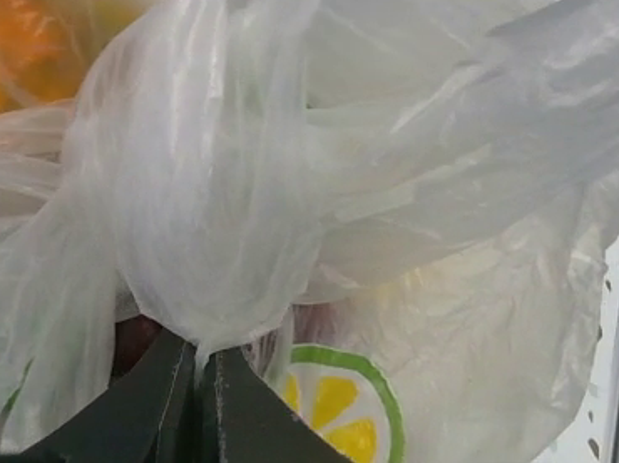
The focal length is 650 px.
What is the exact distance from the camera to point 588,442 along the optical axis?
33.6cm

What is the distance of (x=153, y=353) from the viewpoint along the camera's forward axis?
0.114 metres

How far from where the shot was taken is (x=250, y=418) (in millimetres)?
88

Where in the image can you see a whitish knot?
(213, 216)

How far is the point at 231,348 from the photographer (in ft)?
0.386

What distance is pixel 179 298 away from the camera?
108 mm

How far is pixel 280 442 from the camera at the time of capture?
80 mm

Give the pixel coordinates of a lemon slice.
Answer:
[338, 408]

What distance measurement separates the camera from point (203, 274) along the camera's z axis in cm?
10.7
